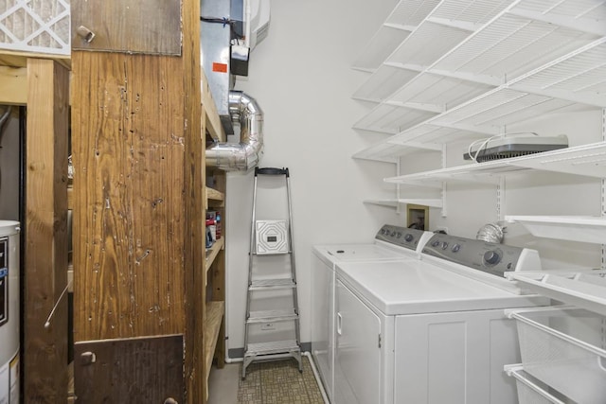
How long is the step ladder, as best you can tell?
approximately 1.33 m
Any idea how far the step ladder seen at 258,283 is from the metal duct pipe seen at 247,136?
approximately 1.02 m
What's the z-distance of the metal duct pipe from the camera?
approximately 2.18 m
Range to the step ladder?
approximately 2.43 m
